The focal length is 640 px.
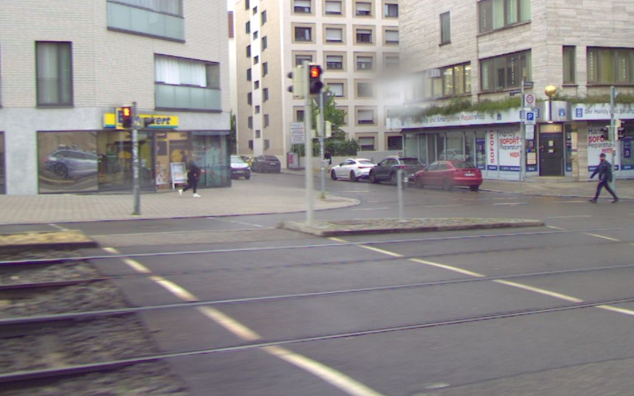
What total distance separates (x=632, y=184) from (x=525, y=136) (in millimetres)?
6897

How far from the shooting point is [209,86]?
28995mm

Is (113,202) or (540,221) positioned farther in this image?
(113,202)

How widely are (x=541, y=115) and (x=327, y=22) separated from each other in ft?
120

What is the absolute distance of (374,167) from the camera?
37.8m

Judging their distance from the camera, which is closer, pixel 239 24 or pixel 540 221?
pixel 540 221

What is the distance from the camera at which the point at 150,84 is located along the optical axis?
84.4 feet

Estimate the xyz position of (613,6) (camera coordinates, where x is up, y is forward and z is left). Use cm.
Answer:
(944, 3324, -1502)

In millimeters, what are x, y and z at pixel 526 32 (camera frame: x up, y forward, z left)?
(8106, 32960, -10554)

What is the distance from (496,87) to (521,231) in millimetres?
25039

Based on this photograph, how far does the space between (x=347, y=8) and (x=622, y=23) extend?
37.0m

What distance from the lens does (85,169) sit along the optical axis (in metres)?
23.1

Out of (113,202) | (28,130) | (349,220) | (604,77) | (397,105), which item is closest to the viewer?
(349,220)

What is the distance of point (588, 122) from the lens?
3340 centimetres

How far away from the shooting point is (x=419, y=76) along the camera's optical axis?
42.4 metres

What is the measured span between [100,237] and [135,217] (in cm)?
244

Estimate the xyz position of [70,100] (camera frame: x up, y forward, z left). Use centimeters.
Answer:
(343, 2272, 904)

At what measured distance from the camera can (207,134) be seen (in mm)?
45129

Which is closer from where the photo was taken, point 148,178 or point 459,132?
point 148,178

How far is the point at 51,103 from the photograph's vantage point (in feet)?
73.9

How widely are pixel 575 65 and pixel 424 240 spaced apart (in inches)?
1017

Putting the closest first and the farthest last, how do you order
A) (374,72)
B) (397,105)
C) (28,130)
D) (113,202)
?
(113,202) < (28,130) < (397,105) < (374,72)

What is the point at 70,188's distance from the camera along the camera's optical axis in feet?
61.8
